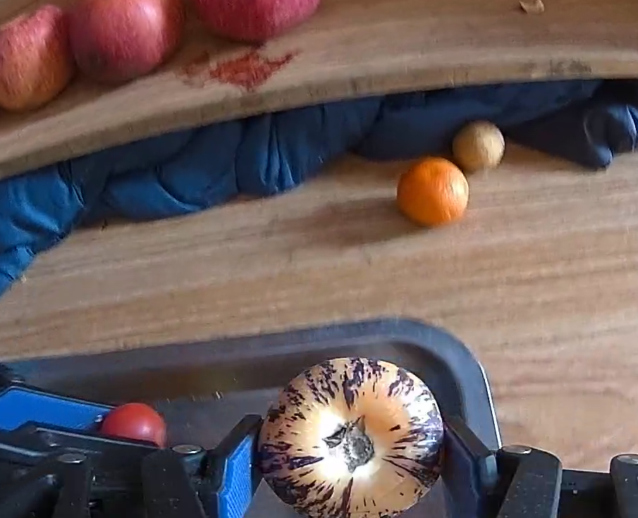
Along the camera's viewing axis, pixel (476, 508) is 94mm out.
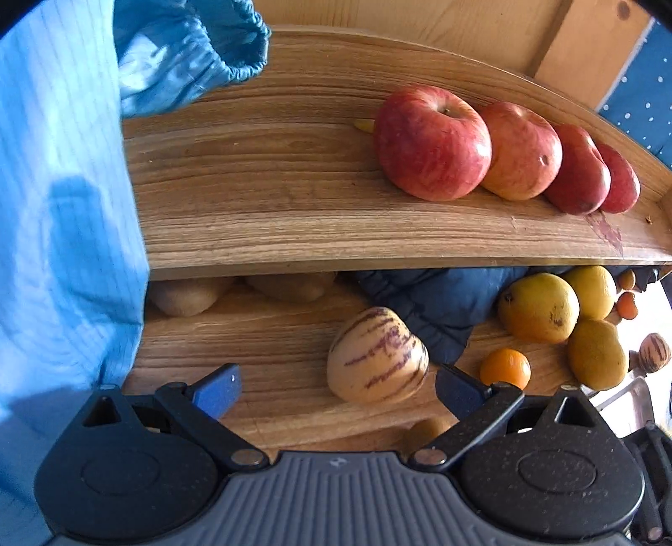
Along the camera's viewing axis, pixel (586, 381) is 183mm out.
